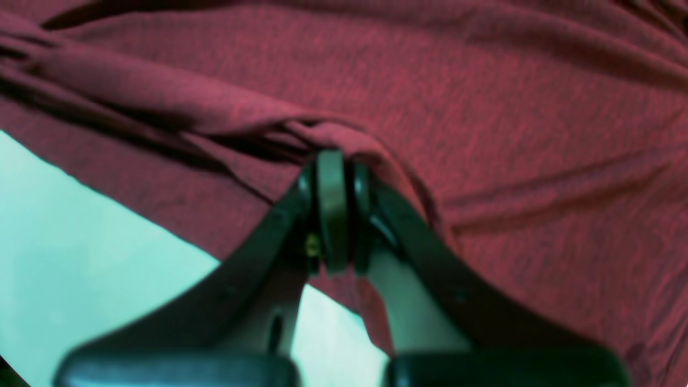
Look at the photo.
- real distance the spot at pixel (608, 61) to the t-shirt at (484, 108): 3 inches
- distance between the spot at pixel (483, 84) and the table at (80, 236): 11 inches
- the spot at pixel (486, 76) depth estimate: 6 inches
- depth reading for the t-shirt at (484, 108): 6 inches
